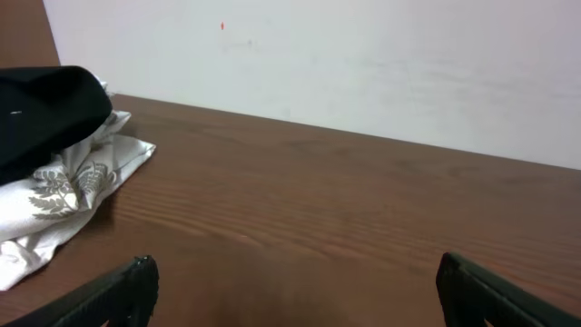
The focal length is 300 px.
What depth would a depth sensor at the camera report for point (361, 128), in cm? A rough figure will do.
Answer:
61
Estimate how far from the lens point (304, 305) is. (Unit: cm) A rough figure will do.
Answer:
27
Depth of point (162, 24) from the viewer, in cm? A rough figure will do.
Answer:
55
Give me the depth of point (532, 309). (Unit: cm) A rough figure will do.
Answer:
6
